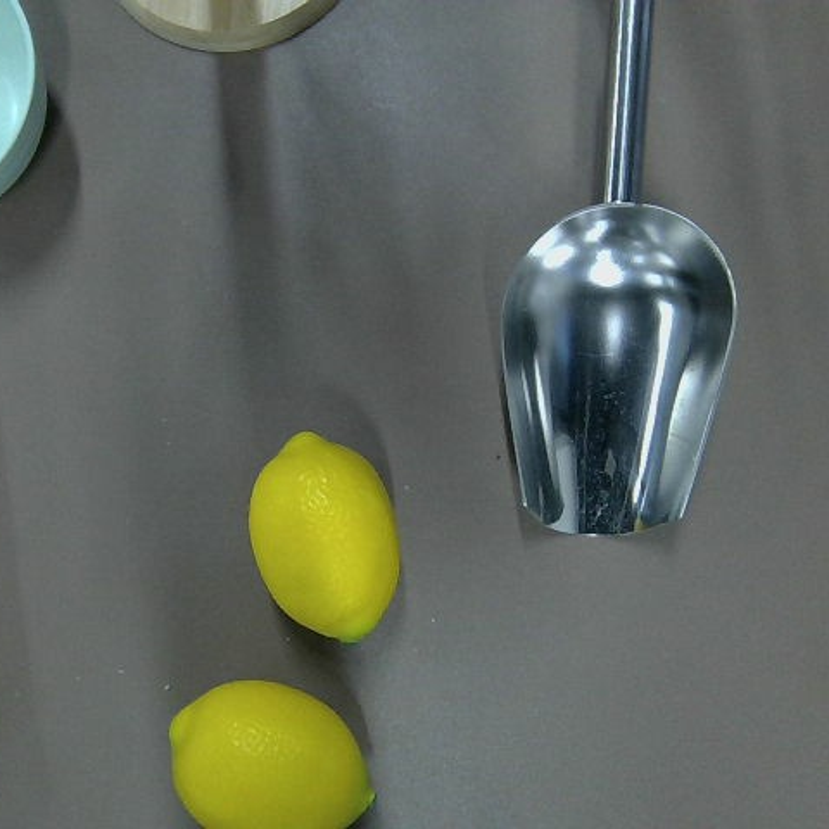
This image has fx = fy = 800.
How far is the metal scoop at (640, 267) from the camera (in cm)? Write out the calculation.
Actual size ≈ 8.5 cm
Opposite edges: (517, 267), (726, 267)
Size in the image = 726 - 517 = 209 px
Distance from the camera = focal length · actual size / size in the image = 800 · 8.5 / 209 = 32.5 cm
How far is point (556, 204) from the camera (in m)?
0.387
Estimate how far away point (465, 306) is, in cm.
38.9
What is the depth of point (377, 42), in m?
0.404
